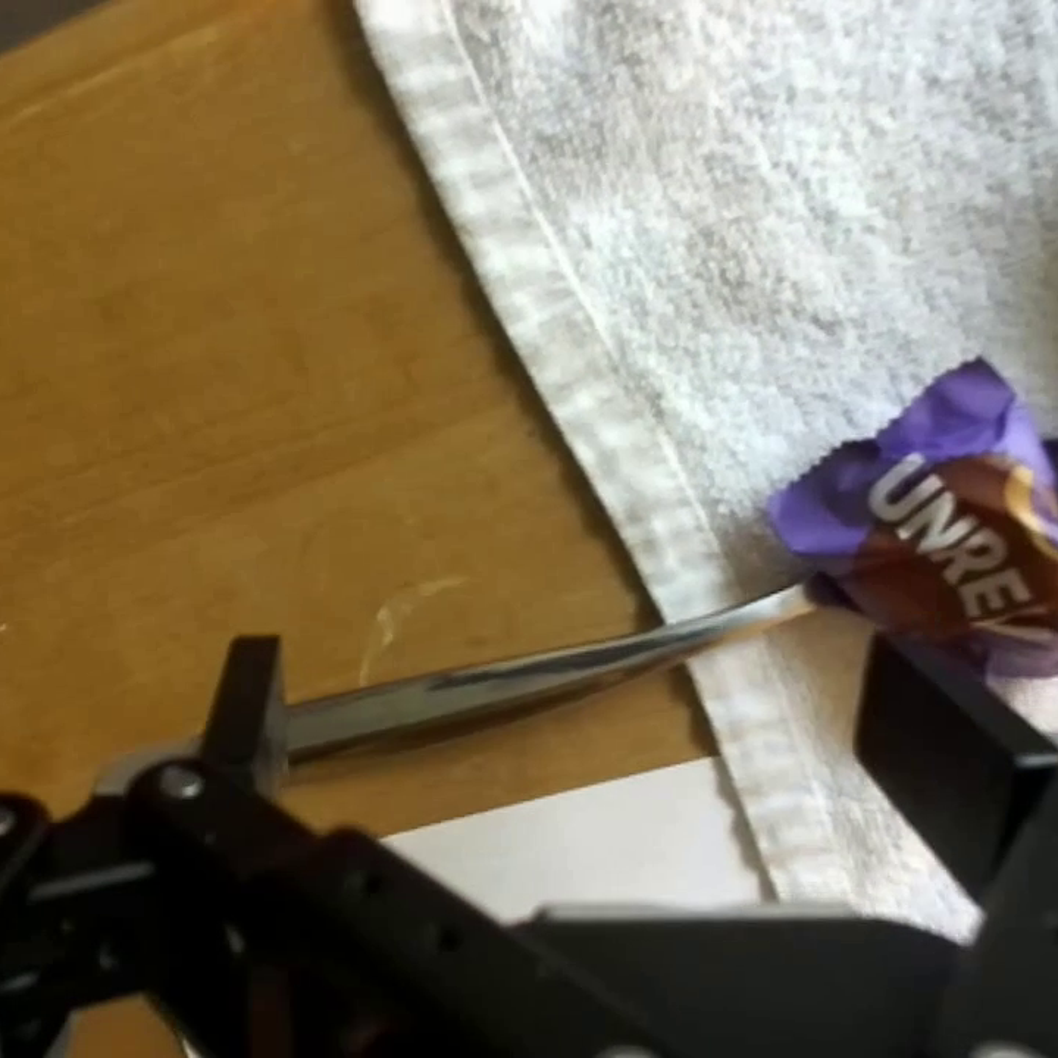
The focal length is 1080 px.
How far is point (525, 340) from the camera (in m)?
0.21
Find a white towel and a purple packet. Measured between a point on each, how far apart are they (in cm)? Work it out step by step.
White towel: pixel (798, 200), depth ≈ 19.9 cm
Purple packet: pixel (922, 516), depth ≈ 18.5 cm
Offset in the image plane ≈ 6.1 cm
Depth offset = 19.9 - 18.5 = 1.4 cm
Straight-line distance = √(offset in the image plane² + depth offset²) = √(6.1² + 1.4²) = 6.3 cm
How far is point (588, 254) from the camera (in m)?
0.20
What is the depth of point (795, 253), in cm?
20.1
